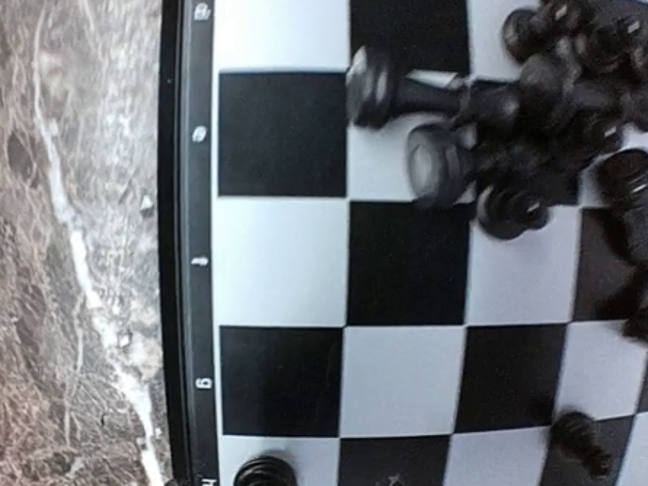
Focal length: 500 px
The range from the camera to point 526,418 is 12.9 centimeters.
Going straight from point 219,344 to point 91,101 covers 7.9 centimeters.
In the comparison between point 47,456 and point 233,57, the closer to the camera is point 233,57.
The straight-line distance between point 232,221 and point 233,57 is 4.0 centimeters.
